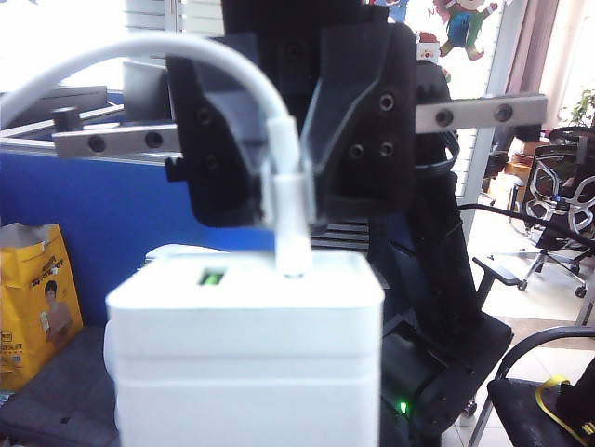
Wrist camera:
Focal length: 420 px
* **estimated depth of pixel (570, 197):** 248.0 cm.
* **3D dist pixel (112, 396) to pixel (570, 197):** 260.7 cm.
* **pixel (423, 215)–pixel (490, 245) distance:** 294.3 cm.
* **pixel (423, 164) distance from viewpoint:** 27.3 cm.
